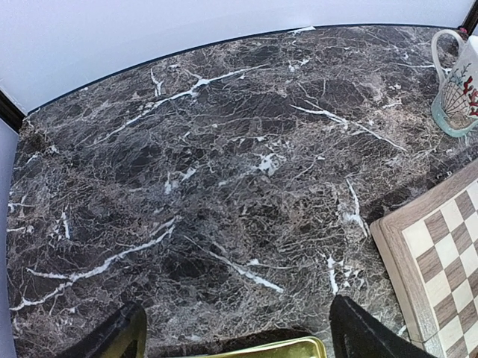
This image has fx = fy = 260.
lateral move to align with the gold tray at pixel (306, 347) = 2.7 inches right.
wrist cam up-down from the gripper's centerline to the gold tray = 5.7 inches down.
